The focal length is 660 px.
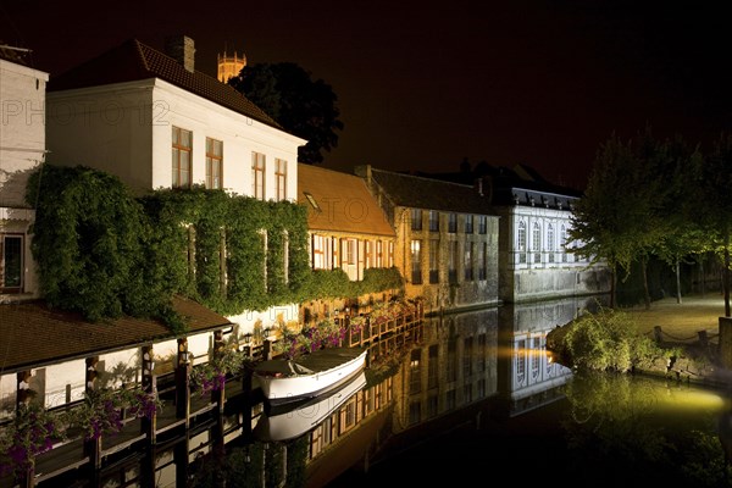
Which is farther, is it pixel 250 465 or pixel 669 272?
pixel 669 272

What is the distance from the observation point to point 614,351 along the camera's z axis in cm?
2328

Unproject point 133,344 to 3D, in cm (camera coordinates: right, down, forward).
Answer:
(-524, 227, 1498)

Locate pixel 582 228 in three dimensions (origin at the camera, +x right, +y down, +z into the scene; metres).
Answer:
(10.86, -0.77, 33.34)

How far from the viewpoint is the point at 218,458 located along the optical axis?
14742mm

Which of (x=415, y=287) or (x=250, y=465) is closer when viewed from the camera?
(x=250, y=465)

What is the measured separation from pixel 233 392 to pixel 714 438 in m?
12.5

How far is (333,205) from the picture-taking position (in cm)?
3378

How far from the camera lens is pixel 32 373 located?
46.6 feet

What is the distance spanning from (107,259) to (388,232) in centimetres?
2442

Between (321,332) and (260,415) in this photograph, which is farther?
(321,332)

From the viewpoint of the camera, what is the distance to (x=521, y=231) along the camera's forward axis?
56219 millimetres

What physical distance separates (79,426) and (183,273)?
6.78 m

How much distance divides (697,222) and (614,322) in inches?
352

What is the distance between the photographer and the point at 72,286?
15102 mm

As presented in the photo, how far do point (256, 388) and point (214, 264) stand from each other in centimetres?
410

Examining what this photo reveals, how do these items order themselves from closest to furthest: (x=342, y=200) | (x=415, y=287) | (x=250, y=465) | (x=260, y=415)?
(x=250, y=465)
(x=260, y=415)
(x=342, y=200)
(x=415, y=287)

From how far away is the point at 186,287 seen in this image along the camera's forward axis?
764 inches

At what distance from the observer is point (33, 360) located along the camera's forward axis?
41.1 feet

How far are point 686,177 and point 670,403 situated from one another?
626 inches

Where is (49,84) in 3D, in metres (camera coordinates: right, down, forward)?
(-9.59, -4.82, 20.14)

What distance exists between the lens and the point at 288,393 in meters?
18.3

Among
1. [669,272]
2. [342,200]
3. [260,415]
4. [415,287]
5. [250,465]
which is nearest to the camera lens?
[250,465]
